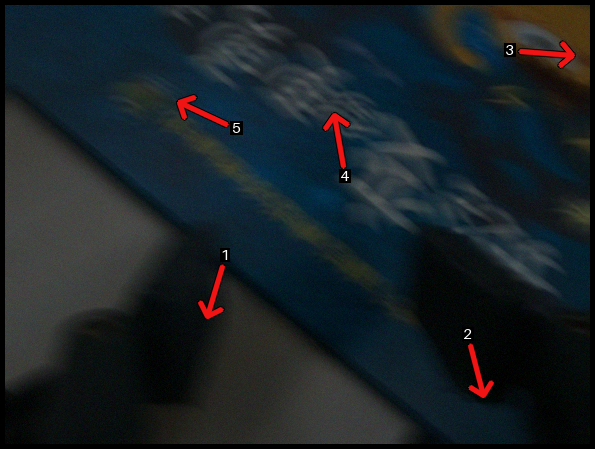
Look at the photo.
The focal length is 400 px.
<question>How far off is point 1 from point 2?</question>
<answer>approximately 5.4 cm</answer>
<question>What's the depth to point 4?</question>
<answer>approximately 12.2 cm</answer>
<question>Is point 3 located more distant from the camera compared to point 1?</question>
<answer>yes</answer>
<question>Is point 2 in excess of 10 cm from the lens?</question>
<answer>no</answer>
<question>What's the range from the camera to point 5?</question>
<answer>approximately 10.3 cm</answer>
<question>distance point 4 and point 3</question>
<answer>approximately 14.1 cm</answer>
